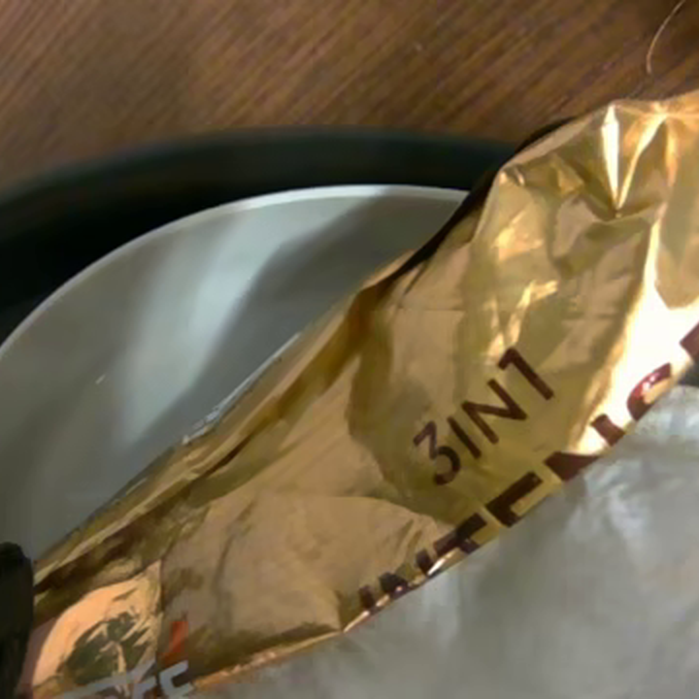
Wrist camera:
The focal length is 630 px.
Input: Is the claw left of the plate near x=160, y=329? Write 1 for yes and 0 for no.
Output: 0
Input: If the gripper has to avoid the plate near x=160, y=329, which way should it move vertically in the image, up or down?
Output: down
